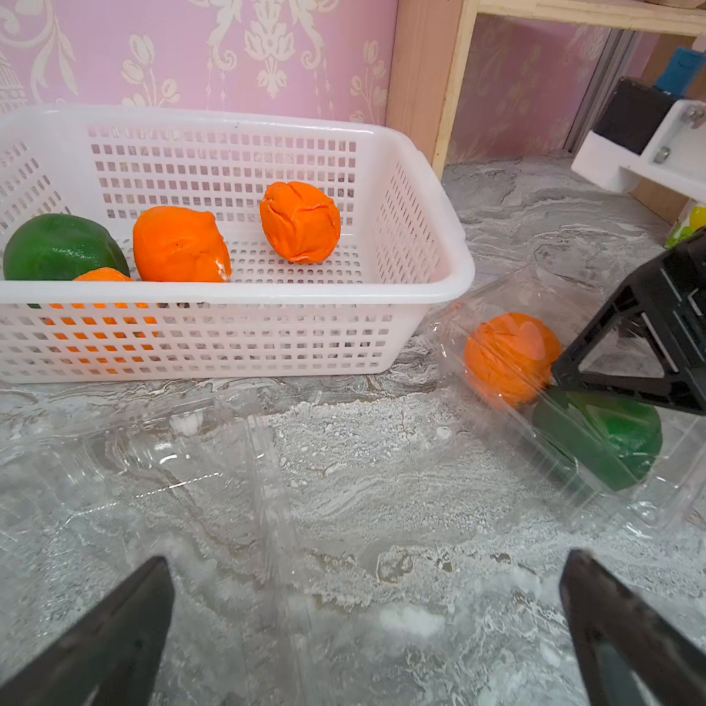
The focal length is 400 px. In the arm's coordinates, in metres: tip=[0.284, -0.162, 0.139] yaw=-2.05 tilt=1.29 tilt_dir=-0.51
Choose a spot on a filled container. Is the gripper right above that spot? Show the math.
Filled container: pixel (689, 489)
Going straight down, the gripper lands at: (337, 682)
Error right in the image ~ 0.236 m
Error up in the image ~ 0.103 m
Image right, in the arm's axes = (cos(yaw), sin(yaw)) = (cos(-2.05), sin(-2.05)) = (-0.461, -0.887)
Image up, in the arm's axes = (-sin(yaw), cos(yaw)) = (0.887, -0.461)
Move = error right * image right + error up * image up = 0.236 * (-0.461, -0.887) + 0.103 * (0.887, -0.461) = (-0.017, -0.257) m
New position = tip + move = (0.284, -0.162) + (-0.017, -0.257) = (0.267, -0.419) m
Length of the move = sqrt((-0.017)**2 + (-0.257)**2) = 0.258 m
Lined up (within 0.02 m)? 0.258 >= 0.02, so no
